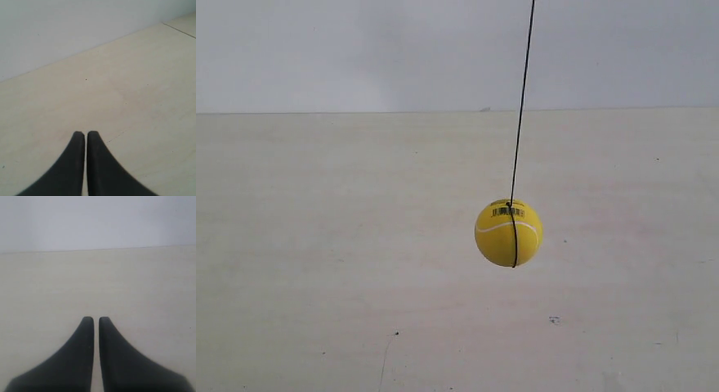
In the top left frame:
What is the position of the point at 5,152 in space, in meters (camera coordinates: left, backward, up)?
(0.165, -0.381, -0.097)

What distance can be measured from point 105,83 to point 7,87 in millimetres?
291

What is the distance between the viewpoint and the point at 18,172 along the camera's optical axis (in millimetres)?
336

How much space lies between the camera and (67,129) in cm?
38.4

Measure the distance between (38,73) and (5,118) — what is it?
0.615 ft

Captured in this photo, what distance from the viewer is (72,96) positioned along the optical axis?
464mm

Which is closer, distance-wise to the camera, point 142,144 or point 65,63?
point 142,144

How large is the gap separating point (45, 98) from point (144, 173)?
0.291 m

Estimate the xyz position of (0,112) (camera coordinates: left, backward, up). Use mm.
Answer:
(227, -491, -35)

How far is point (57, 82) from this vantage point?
535mm

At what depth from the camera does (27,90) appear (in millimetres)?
542

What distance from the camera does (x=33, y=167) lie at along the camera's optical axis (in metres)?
0.336

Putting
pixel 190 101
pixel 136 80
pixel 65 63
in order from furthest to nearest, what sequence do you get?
pixel 65 63, pixel 136 80, pixel 190 101

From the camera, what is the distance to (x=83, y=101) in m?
0.440

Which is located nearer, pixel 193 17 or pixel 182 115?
pixel 182 115

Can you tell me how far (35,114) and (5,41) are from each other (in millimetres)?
237

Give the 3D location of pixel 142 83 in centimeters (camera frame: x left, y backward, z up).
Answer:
(-9.1, -43.7, 3.0)

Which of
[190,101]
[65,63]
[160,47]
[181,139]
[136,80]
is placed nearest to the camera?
[181,139]

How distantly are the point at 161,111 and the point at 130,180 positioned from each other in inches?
11.87

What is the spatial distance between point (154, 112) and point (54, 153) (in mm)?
178

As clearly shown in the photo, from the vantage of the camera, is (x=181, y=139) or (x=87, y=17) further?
(x=87, y=17)

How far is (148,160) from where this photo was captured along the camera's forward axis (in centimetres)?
29.4

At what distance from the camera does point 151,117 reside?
1.168 feet
